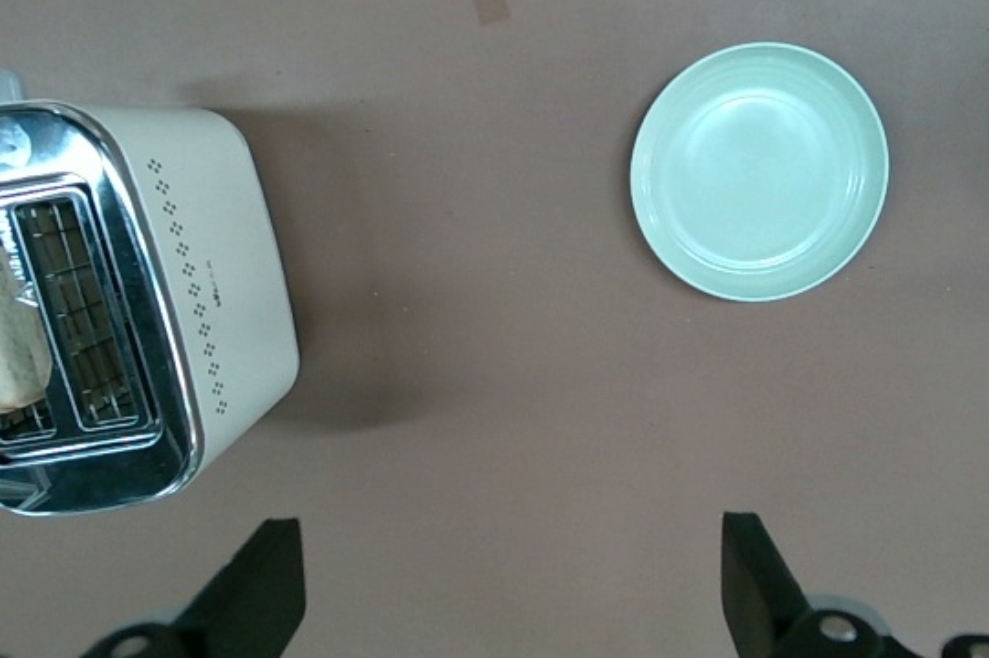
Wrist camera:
<question>Would a person facing the camera need to reach to their left to get the pale mint-green plate at [761, 154]?
[A] yes
[B] no</question>
<answer>[A]</answer>
<question>With sorted(objs, key=lambda o: o.x), would the pale mint-green plate at [761, 154] appear before or after a detection at the image's centre column?
[A] before
[B] after</question>
<answer>[B]</answer>
<question>To get the toaster out of the picture by the longest sideways route, do I slide it right or left?
[A] left
[B] right</question>
<answer>[B]</answer>
<question>Sliding the toaster straight sideways out of the frame, which way is the shorter trip, left or right?
[A] left
[B] right</question>
<answer>[A]</answer>
